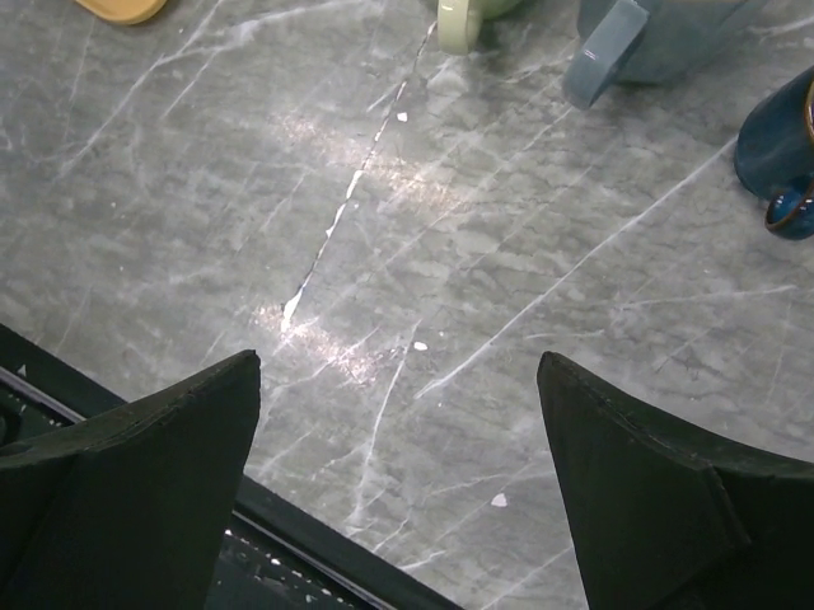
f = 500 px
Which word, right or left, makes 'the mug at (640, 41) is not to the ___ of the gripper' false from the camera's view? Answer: right
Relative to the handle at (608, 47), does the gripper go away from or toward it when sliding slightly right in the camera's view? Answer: toward
